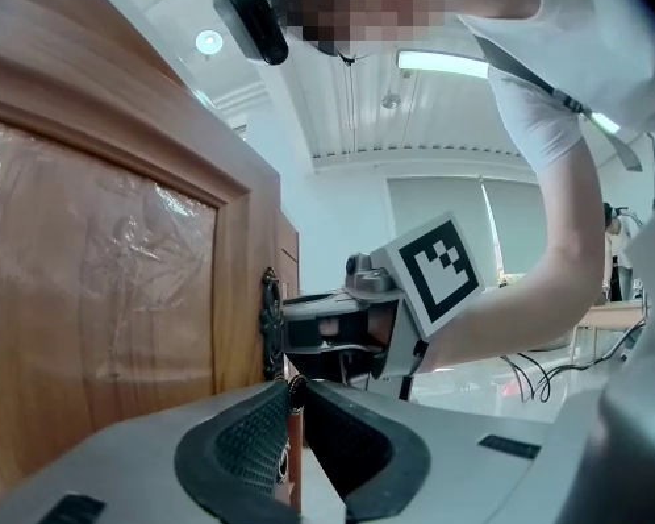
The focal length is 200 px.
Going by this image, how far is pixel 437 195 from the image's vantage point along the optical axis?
3.142m

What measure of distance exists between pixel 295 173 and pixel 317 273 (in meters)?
1.814

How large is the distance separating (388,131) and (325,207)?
1525 millimetres

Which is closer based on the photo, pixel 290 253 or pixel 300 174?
pixel 290 253

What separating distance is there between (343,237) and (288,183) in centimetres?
136.4

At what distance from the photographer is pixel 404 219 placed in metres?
3.077

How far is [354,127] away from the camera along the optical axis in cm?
270.2

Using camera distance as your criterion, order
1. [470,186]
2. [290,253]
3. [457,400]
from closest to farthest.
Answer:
1. [290,253]
2. [457,400]
3. [470,186]

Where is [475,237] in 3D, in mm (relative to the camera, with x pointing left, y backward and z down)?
(-2400, -2940, -439)

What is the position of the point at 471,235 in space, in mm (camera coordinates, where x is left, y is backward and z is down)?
(-2331, -2955, -477)

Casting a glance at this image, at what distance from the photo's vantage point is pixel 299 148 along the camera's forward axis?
269.8cm

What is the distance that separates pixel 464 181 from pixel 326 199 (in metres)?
2.441

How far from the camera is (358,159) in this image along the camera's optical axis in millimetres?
3157

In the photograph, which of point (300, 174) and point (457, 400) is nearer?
point (457, 400)

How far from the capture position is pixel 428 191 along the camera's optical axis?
316.6 cm

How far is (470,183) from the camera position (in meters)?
3.100

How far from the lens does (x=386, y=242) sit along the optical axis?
2957 mm

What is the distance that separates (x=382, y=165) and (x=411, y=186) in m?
0.585

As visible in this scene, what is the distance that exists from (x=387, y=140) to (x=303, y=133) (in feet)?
4.509

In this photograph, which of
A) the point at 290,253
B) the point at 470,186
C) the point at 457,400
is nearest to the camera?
the point at 290,253

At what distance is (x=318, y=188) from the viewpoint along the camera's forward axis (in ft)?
10.617

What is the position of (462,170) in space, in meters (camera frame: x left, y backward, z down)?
(-2.324, -3.058, -1.592)

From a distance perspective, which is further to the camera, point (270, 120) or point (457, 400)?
point (270, 120)
